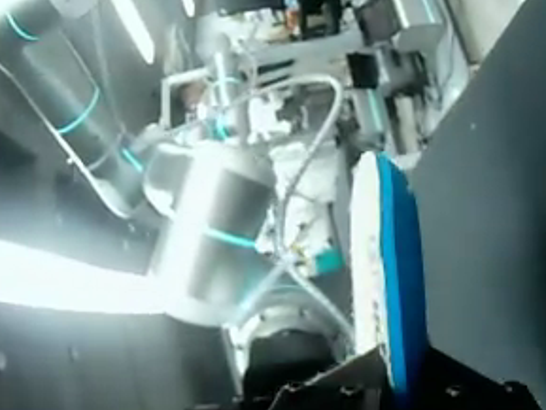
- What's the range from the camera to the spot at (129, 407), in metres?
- About 3.396 m
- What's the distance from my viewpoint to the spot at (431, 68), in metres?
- About 1.922 m
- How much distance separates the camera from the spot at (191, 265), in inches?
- About 14.5 in
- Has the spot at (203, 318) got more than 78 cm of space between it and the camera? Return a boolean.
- False
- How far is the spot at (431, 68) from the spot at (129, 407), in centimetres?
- About 382.2 cm
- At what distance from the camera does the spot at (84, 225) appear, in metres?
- About 3.385 m
